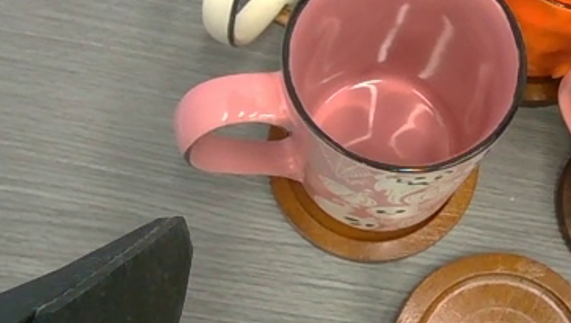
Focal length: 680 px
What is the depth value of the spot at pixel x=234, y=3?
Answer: 288 mm
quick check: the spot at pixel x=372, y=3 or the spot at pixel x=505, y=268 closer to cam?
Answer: the spot at pixel x=372, y=3
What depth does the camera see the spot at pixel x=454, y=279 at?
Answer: 327 mm
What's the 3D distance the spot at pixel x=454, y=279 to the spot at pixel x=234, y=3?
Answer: 166 mm
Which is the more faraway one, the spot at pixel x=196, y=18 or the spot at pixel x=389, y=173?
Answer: the spot at pixel x=196, y=18
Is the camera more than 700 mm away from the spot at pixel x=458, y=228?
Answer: nope
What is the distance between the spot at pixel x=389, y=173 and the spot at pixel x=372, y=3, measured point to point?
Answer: 77 mm
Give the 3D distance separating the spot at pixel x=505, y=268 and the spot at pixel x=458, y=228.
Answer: 32 mm
